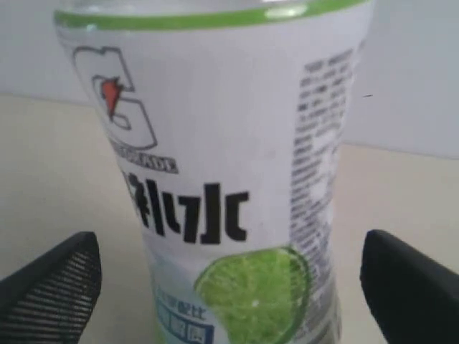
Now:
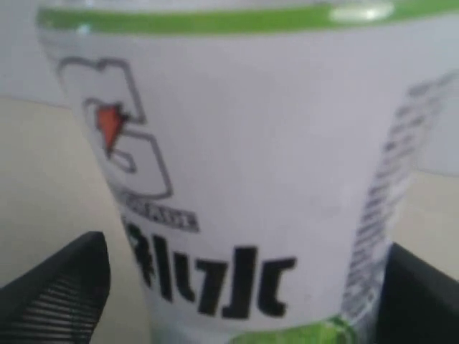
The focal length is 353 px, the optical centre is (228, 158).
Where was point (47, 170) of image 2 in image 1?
[42, 159]
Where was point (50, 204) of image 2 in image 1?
[47, 190]
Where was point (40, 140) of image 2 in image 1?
[33, 131]
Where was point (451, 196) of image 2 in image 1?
[416, 172]
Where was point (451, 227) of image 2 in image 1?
[414, 199]
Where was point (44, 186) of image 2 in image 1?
[39, 174]
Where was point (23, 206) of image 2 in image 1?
[21, 192]
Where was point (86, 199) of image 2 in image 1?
[81, 184]
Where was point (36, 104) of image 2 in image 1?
[27, 97]
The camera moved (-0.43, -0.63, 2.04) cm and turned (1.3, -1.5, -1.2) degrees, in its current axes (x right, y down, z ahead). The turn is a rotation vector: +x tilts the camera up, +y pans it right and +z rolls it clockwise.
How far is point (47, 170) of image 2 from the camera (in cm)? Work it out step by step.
Match in image 1: (42, 159)
Lens distortion: small
With the camera's turn undone = (42, 159) rotated by (-1.3, 1.5, 1.2) degrees = (54, 163)
Disparity in x = 54 - 47 = 7 px, too small to triangulate
Depth ≈ 32.7 cm
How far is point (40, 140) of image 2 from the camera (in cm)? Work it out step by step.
Match in image 1: (33, 131)
Lens distortion: small
With the camera's turn undone = (33, 131) rotated by (-1.3, 1.5, 1.2) degrees = (46, 135)
Disparity in x = 46 - 40 = 6 px, too small to triangulate
Depth ≈ 38.5 cm
